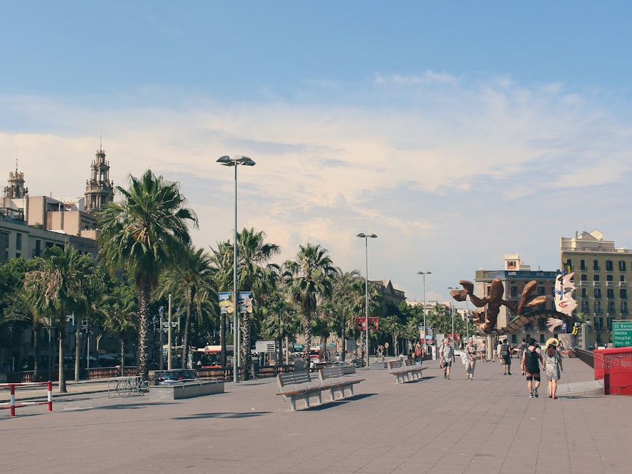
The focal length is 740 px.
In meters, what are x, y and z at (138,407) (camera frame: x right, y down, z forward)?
(-5.22, 5.01, 21.81)

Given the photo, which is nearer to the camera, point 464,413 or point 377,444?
point 377,444

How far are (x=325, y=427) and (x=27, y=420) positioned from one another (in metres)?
8.23

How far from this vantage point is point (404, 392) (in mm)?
25163

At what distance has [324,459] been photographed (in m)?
11.0

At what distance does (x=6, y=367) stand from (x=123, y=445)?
68.5m

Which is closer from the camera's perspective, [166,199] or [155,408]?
[155,408]

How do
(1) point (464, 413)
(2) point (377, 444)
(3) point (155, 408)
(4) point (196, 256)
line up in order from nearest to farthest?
(2) point (377, 444) < (1) point (464, 413) < (3) point (155, 408) < (4) point (196, 256)

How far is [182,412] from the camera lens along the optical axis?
19.4 metres

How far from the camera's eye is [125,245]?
106 feet

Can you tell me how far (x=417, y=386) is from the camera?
2881 cm

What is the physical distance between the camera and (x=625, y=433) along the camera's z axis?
531 inches

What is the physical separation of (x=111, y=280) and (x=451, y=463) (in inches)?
2899

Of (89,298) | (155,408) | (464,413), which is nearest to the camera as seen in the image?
(464,413)

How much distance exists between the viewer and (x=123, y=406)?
22709 mm

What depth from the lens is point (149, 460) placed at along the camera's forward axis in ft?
36.1

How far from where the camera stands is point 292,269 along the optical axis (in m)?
56.4

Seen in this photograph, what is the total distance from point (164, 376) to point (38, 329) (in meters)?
28.5

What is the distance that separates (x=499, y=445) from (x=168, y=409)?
35.8 feet

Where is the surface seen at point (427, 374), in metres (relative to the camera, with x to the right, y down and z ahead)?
(5.92, 7.31, 39.14)

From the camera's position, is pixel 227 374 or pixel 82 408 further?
pixel 227 374

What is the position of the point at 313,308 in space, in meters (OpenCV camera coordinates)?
(-0.22, 5.48, 57.04)

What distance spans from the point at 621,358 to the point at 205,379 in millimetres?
23049
